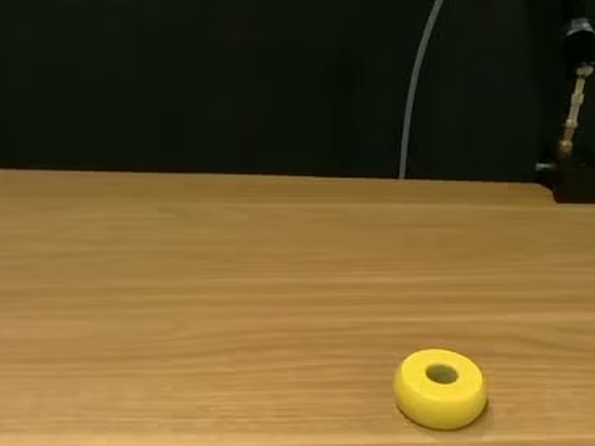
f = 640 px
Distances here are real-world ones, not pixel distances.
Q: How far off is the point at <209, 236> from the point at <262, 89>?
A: approx. 247 mm
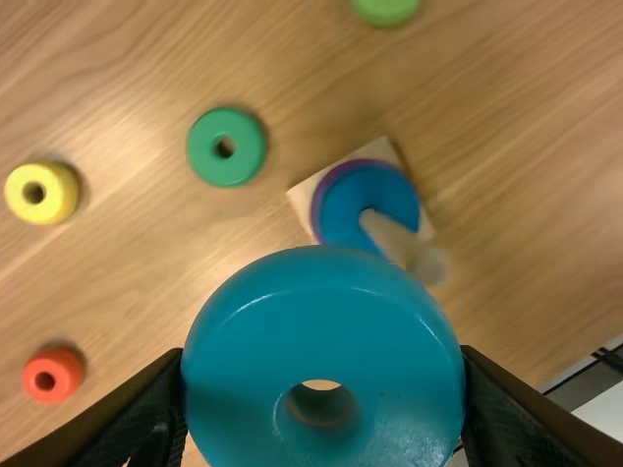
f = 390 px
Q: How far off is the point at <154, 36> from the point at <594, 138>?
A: approx. 348 mm
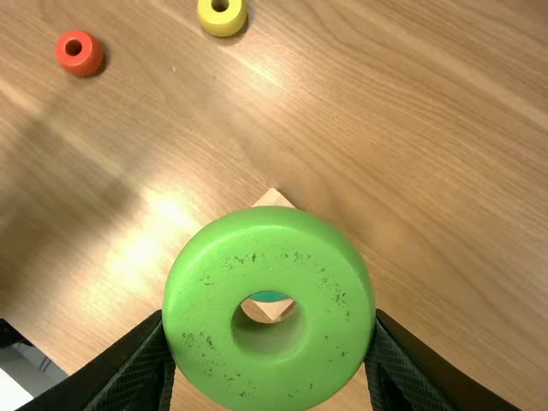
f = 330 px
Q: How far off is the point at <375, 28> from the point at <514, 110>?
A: approx. 154 mm
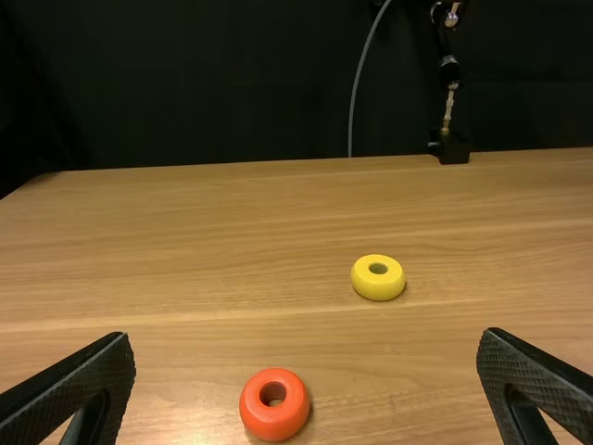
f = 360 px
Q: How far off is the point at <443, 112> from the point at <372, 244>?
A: approx. 416 mm
